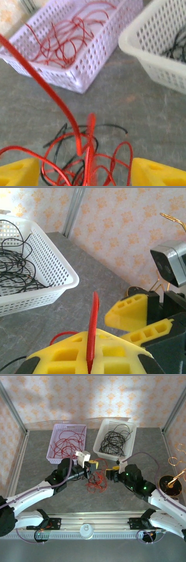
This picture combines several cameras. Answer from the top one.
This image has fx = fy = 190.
Looking at the image, how far left or right of the fingertips is the lilac basket at (88,65)?
6 mm to the right
Along the tool's pointing axis, how far past the tip is the lilac basket at (88,65)?
A) 289 mm
B) 171 mm
C) 60 mm
D) 101 mm
A)
